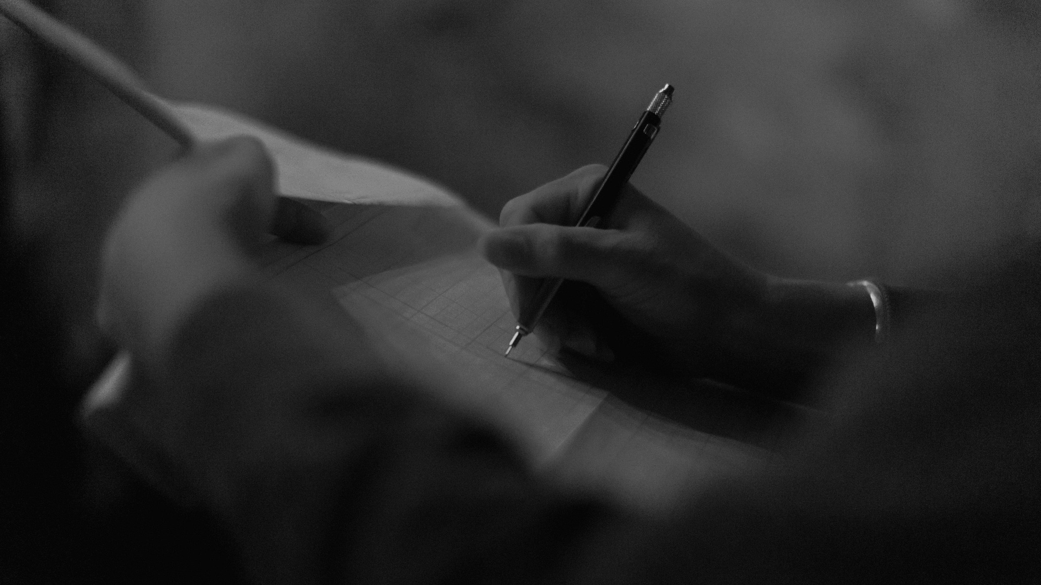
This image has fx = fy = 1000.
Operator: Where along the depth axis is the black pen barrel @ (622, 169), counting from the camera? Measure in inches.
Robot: Approximately 17.5 in.
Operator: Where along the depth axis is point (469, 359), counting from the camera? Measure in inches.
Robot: Approximately 16.3 in.
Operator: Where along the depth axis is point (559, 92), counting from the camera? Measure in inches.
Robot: Approximately 18.2 in.
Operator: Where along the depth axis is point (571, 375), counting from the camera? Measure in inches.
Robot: Approximately 17.0 in.
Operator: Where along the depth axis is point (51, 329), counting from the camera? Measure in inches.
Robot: Approximately 16.3 in.
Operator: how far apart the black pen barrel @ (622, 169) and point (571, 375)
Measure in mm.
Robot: Approximately 94 mm.
